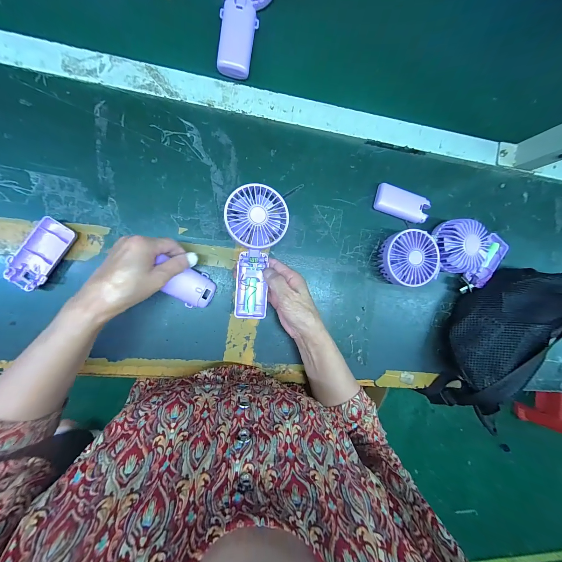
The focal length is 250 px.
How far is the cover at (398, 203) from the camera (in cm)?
40.2
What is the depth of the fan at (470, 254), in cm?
40.7
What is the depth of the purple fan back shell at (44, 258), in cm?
31.9
